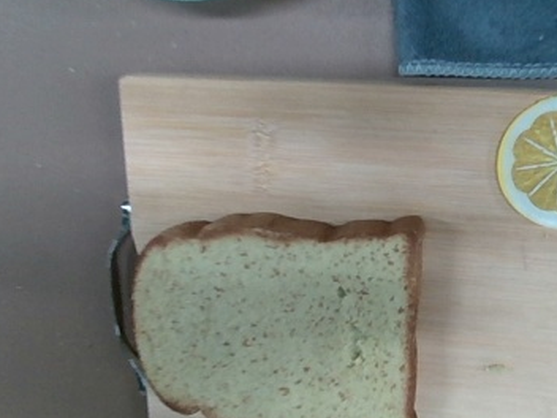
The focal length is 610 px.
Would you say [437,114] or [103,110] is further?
[103,110]

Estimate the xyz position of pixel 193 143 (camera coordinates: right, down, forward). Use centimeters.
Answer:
(-3.9, -3.1, 29.7)

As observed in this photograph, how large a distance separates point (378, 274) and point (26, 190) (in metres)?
0.19

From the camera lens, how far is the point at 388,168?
0.28 meters

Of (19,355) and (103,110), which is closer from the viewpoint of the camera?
(103,110)

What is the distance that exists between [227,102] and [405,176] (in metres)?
0.09

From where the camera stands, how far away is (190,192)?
30.5cm

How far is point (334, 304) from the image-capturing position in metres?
0.28

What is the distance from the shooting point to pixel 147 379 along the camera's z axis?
32.2 cm

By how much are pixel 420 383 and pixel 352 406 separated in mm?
37

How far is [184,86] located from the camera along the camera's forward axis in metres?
0.29

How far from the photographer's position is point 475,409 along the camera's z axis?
11.75 inches

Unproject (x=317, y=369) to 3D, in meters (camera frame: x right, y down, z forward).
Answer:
(0.019, 0.079, 0.298)

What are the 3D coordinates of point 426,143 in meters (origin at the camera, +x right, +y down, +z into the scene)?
(0.066, -0.029, 0.268)

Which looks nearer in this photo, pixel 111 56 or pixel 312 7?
pixel 312 7

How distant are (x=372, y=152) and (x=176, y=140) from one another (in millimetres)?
94

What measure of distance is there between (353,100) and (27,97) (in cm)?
16.8

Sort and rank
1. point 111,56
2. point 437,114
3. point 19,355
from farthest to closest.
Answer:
point 19,355 > point 111,56 > point 437,114

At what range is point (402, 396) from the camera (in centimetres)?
28.9

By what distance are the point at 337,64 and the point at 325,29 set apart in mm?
16

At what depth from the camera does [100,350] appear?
0.36 m

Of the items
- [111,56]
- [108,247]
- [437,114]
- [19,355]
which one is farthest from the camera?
[19,355]

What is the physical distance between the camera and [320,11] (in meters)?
0.27
